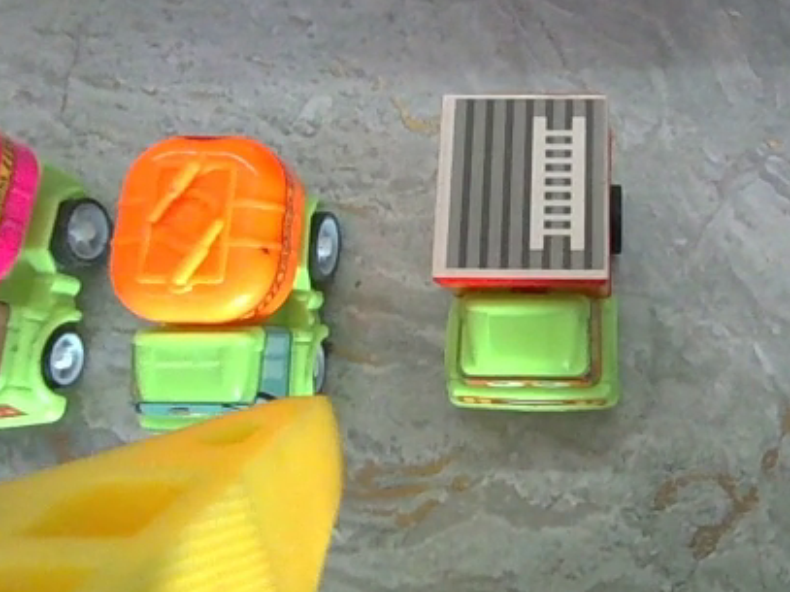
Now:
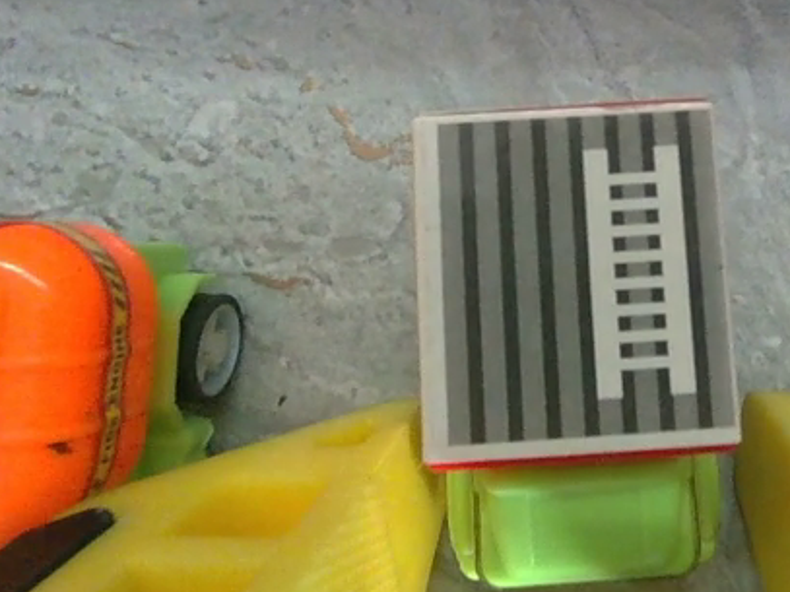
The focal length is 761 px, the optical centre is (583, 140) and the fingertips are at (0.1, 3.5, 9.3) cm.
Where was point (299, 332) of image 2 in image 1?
[370, 240]
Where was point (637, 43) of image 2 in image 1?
[590, 54]
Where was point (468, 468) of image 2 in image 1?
[455, 283]
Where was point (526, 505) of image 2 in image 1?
[488, 317]
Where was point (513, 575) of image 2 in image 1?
[478, 364]
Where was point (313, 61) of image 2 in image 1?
[381, 70]
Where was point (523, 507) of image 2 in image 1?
[485, 318]
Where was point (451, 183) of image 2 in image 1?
[460, 131]
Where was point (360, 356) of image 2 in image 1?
[408, 254]
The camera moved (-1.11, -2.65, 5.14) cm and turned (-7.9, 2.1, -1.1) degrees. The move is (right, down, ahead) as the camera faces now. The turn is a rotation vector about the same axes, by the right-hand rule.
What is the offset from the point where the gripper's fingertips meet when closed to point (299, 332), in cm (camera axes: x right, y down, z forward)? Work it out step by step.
In image 1: (370, 240)
Lens distortion: small
Corrected for the turn = (370, 240) rotated by (7.9, -2.1, 1.1) degrees = (341, 131)
Disparity in y = 131 - 332 = -201 px
Pixels from centre = 131 - 140 = -9 px
Depth = (focal length * move down - pixels from centre * move ahead) / disparity = (761 * (-2.65) - (-9) * 5.14) / (-201) = (-2016.65 - (-46.26)) / (-201) = -1970.39 / (-201) = 9.8 cm
Right of the camera = (x - centre x) * depth / focal length = (299 - 583) * 9.8 / 761 = -3.7 cm
Down from the camera = (y - centre y) * depth / focal length = (332 - 140) * 9.8 / 761 = 2.5 cm
From the fingertips = (right, down, depth) - fingertips = (-3.7, 2.5, 9.8) - (0.1, 3.5, 9.3) = (-3.8, -1.0, 0.5) cm
Is that point where the fingertips would close? maybe
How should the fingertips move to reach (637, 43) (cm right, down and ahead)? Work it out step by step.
In image 1: (590, 54)
Lens distortion: small
Corrected for the turn = (590, 54) rotated by (7.9, -2.1, 1.1) degrees = (565, -55)
Disparity in y = -55 - 43 = -98 px
Pixels from centre = -55 - 140 = -195 px
Depth = (focal length * move down - pixels from centre * move ahead) / disparity = (761 * (-2.65) - (-195) * 5.14) / (-98) = (-2016.65 - (-1002.3)) / (-98) = -1014.35 / (-98) = 10.4 cm
Right of the camera = (x - centre x) * depth / focal length = (637 - 583) * 10.4 / 761 = 0.7 cm
Down from the camera = (y - centre y) * depth / focal length = (43 - 140) * 10.4 / 761 = -1.3 cm
From the fingertips = (right, down, depth) - fingertips = (0.7, -1.3, 10.4) - (0.1, 3.5, 9.3) = (0.6, -4.8, 1.1) cm
Is that point where the fingertips would close? no
